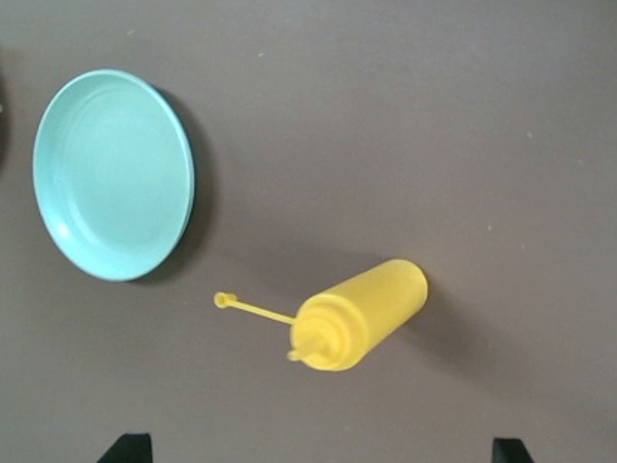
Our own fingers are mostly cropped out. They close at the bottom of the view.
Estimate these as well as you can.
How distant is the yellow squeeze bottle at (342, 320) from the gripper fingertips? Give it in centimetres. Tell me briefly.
The gap is 17.0 cm.
